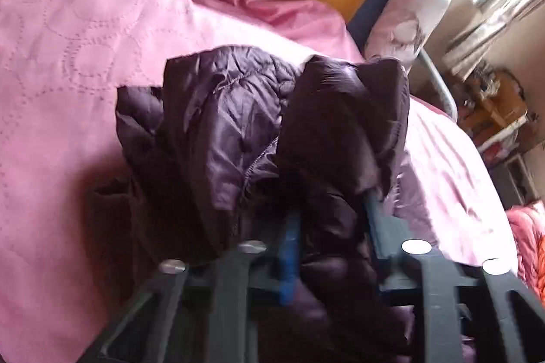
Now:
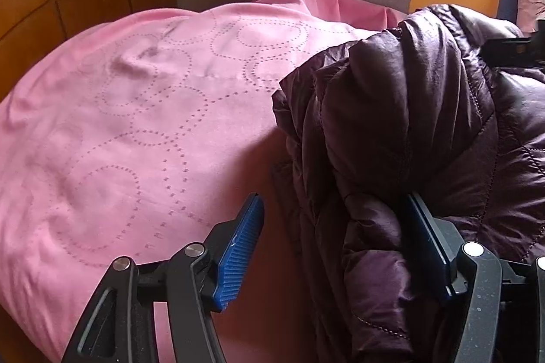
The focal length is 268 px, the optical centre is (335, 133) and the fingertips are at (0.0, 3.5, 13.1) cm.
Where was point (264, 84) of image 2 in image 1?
[79, 81]
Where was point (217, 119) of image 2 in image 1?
[31, 125]
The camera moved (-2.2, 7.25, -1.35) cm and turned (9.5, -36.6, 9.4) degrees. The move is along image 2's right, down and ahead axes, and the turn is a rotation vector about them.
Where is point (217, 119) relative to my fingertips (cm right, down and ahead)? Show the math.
Match in image 1: (31, 125)
Lens distortion: too large to triangulate
Depth ≈ 25.4 cm
Right of the camera ≈ -12.0 cm
Down from the camera ≈ -1.5 cm
From the fingertips = (right, down, depth) − fingertips = (-12.0, -1.5, 25.4) − (0.0, 3.5, 13.1) = (-12.0, -5.0, 12.3) cm
Between the fingers? no
